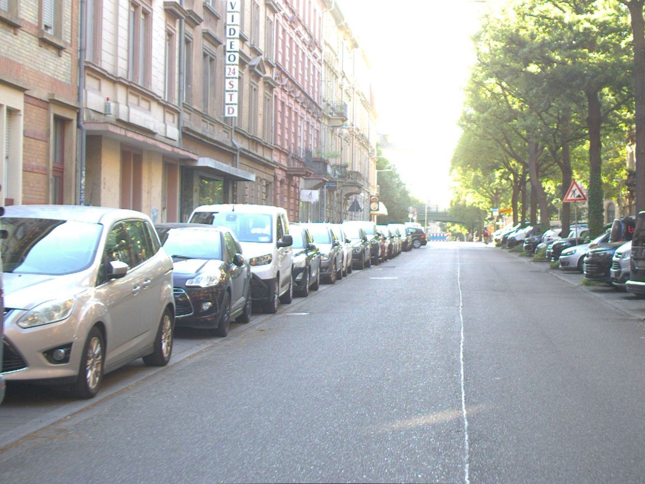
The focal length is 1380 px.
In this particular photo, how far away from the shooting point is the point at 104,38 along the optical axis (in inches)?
1272

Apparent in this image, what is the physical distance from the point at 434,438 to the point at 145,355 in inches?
171

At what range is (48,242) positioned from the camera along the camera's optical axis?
13.8 metres

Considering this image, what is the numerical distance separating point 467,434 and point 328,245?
2417 cm

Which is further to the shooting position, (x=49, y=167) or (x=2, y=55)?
(x=49, y=167)

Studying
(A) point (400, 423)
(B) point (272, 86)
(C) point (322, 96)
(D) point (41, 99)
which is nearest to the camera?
(A) point (400, 423)

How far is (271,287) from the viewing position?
73.2 feet

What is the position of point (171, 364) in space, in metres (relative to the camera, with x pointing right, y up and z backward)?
(-1.57, -1.27, -14.36)

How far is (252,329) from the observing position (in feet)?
64.7

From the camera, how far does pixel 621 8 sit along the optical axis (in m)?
37.6

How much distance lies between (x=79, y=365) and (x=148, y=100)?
82.5 feet

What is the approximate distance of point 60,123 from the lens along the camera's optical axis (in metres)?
28.4

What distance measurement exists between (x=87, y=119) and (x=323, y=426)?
67.9 feet

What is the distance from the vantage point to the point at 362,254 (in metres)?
39.6

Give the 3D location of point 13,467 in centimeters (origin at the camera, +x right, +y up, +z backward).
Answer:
(-196, -142, -879)

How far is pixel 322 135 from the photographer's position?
78.1 m

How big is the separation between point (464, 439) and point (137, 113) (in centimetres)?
2541

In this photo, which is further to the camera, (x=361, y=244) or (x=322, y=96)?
(x=322, y=96)

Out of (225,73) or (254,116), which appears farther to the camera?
(254,116)

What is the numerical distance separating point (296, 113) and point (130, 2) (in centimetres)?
3345

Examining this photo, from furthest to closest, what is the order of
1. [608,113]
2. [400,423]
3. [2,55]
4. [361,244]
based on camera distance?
[608,113] > [361,244] > [2,55] > [400,423]

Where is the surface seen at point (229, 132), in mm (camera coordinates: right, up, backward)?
(-3245, 3770, -48016)

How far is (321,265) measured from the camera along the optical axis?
28.3m
